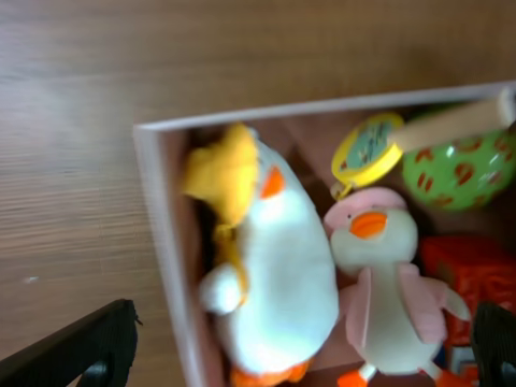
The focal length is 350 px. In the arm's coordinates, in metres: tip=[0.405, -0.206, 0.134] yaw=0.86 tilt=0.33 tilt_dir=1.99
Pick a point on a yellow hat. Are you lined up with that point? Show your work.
Yellow hat: pixel (220, 182)
Where the gripper would land: (280, 232)
Offset right in the image ≈ -0.029 m
Offset up in the image ≈ 0.026 m
Image right, in the arm's axes = (cos(yaw), sin(yaw)) = (cos(0.86), sin(0.86)) = (0.652, 0.758)
Image up, in the arm's axes = (-sin(yaw), cos(yaw)) = (-0.758, 0.652)
Move = offset right * image right + offset up * image up = -0.029 * (0.652, 0.758) + 0.026 * (-0.758, 0.652) = (-0.039, -0.005) m
Target = tip + move = (0.405, -0.206) + (-0.039, -0.005) = (0.366, -0.211) m
Length of the move = sqrt((-0.039)^2 + (-0.005)^2) = 0.039 m
Lined up (within 0.02 m)? 0.039 >= 0.02, so no
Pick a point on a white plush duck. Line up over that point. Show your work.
White plush duck: pixel (268, 290)
Where the gripper would land: (280, 232)
Offset right in the image ≈ -0.007 m
Offset up in the image ≈ -0.026 m
Image right, in the arm's axes = (cos(yaw), sin(yaw)) = (cos(0.86), sin(0.86)) = (0.652, 0.758)
Image up, in the arm's axes = (-sin(yaw), cos(yaw)) = (-0.758, 0.652)
Move = offset right * image right + offset up * image up = -0.007 * (0.652, 0.758) + (-0.026) * (-0.758, 0.652) = (0.015, -0.022) m
Target = tip + move = (0.405, -0.206) + (0.015, -0.022) = (0.420, -0.228) m
Length of the move = sqrt(0.015^2 + (-0.022)^2) = 0.027 m
Lined up to begin with (within 0.02 m)? 0.027 >= 0.02, so no
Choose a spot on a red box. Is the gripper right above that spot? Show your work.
Red box: pixel (467, 259)
Where the gripper would land: (280, 232)
Offset right in the image ≈ 0.102 m
Offset up in the image ≈ -0.018 m
Image right, in the arm's axes = (cos(yaw), sin(yaw)) = (cos(0.86), sin(0.86)) = (0.652, 0.758)
Image up, in the arm's axes = (-sin(yaw), cos(yaw)) = (-0.758, 0.652)
Move = offset right * image right + offset up * image up = 0.102 * (0.652, 0.758) + (-0.018) * (-0.758, 0.652) = (0.080, 0.066) m
Target = tip + move = (0.405, -0.206) + (0.080, 0.066) = (0.485, -0.140) m
Length of the move = sqrt(0.080^2 + 0.066^2) = 0.104 m
Lined up (within 0.02 m)? 0.104 >= 0.02, so no
